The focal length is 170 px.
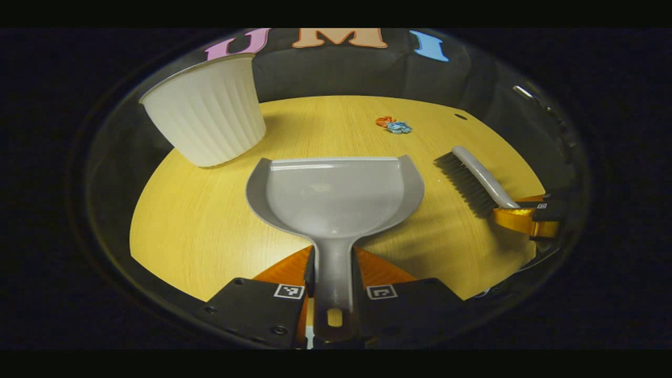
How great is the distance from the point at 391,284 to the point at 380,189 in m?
0.131

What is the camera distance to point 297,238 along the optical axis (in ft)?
0.516

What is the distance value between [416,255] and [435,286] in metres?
0.085

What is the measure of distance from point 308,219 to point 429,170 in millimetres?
185

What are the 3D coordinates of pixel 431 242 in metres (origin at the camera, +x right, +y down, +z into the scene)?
(0.101, 0.063, 0.147)

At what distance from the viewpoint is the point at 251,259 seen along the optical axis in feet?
0.461

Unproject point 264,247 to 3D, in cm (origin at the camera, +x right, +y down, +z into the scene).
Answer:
(-7.3, 6.6, 15.0)

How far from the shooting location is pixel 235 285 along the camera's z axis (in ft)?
0.209

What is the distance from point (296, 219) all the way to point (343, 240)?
56mm

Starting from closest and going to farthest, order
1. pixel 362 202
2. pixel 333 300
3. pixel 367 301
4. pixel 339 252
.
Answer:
pixel 367 301 < pixel 333 300 < pixel 339 252 < pixel 362 202

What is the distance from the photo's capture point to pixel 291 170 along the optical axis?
0.201 meters

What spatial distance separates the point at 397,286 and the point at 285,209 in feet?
0.456

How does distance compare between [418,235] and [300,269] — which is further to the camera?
[418,235]

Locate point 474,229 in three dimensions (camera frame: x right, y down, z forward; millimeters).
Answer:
(175, 56, 149)

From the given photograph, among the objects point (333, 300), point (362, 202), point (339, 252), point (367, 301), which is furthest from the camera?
point (362, 202)

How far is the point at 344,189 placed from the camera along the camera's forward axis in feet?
0.615

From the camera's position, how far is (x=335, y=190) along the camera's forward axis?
0.187 m

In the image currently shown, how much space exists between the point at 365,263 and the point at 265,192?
138 mm

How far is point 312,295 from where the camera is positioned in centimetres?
9.1

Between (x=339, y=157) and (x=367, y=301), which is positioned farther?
(x=339, y=157)

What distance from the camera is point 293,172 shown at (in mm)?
199

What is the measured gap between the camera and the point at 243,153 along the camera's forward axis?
255mm

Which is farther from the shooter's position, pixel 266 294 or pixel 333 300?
pixel 333 300
